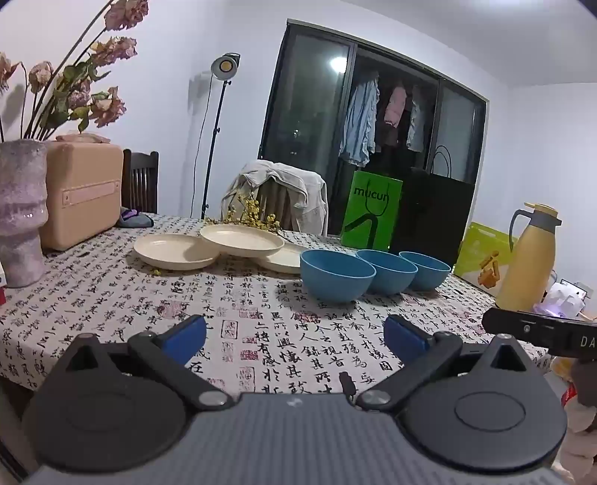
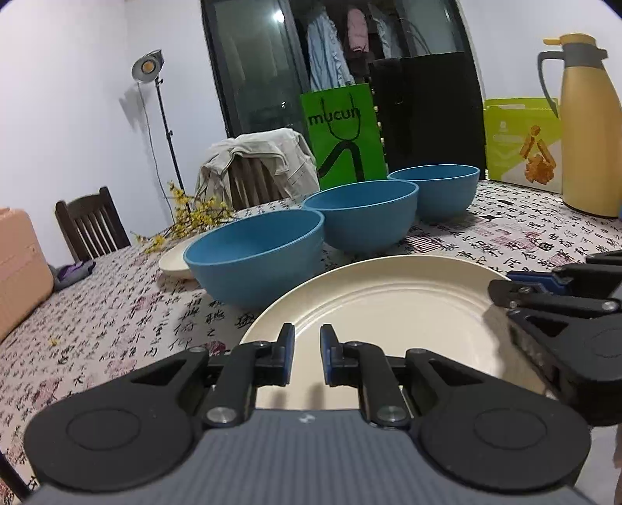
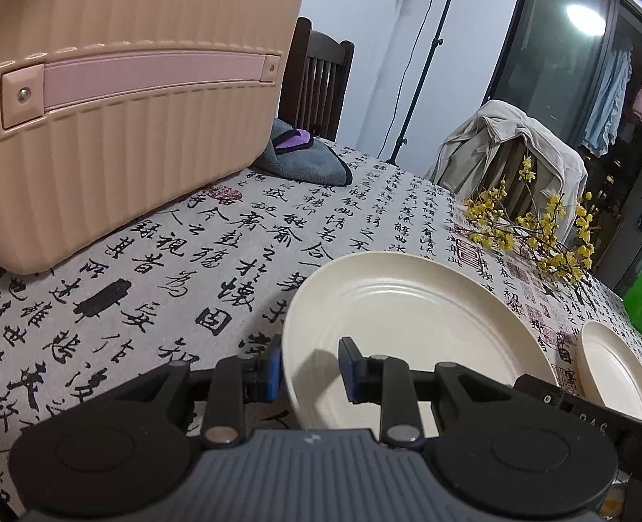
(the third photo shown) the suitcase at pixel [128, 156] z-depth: 174 mm
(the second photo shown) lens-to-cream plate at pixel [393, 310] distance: 218 mm
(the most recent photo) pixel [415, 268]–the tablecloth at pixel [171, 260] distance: 182 mm
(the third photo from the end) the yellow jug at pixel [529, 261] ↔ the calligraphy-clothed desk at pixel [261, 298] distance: 666 mm
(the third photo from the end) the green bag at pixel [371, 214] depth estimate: 978 mm
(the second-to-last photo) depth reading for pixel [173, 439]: 46 mm
